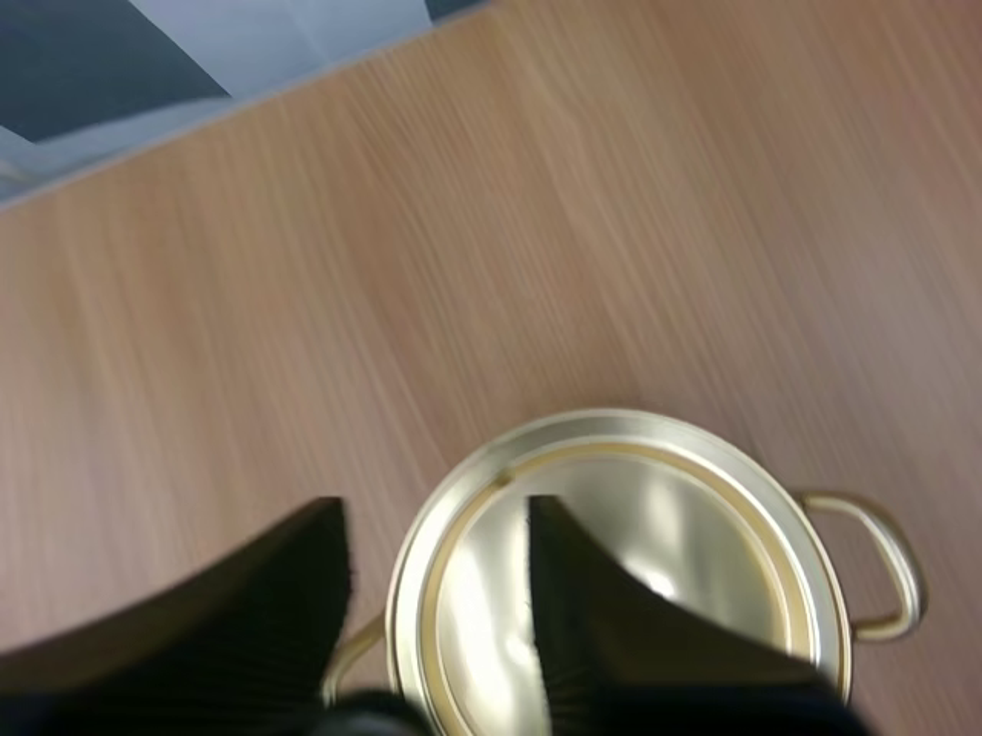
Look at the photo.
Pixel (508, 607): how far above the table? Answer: 2.1 inches
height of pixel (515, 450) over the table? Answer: 2.6 inches
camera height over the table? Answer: 12.2 inches
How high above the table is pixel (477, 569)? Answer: 2.4 inches
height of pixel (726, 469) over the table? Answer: 2.6 inches
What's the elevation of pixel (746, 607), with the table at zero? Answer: 2.4 inches
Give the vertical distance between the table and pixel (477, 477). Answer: 2.7 inches
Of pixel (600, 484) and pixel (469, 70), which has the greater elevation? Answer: Pixel (600, 484)
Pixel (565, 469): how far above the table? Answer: 2.4 inches
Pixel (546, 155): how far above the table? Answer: 0.0 inches
